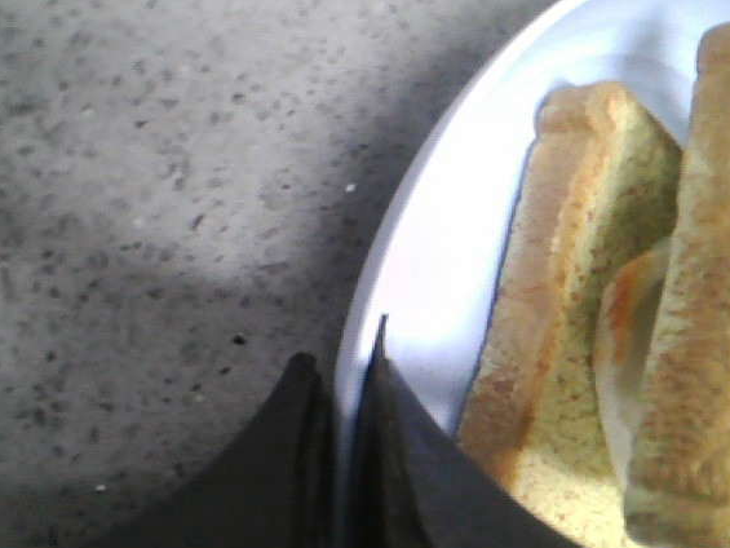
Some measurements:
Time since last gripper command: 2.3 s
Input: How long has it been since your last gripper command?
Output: It has been 2.3 seconds since my last gripper command.
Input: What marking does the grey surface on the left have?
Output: Dark speckles
Input: which is nearer, point (38, 398) or point (711, 16)
Output: point (38, 398)
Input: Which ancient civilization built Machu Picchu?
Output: The Inca
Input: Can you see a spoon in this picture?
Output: No, there isn't one.
Input: camera to the sandwich @ (606, 365) distance pls
Output: 14.6 centimetres
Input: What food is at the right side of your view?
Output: A toasted bread sandwich
Input: Estimate how far from the lens point (47, 115) is.
Output: 11.5 centimetres
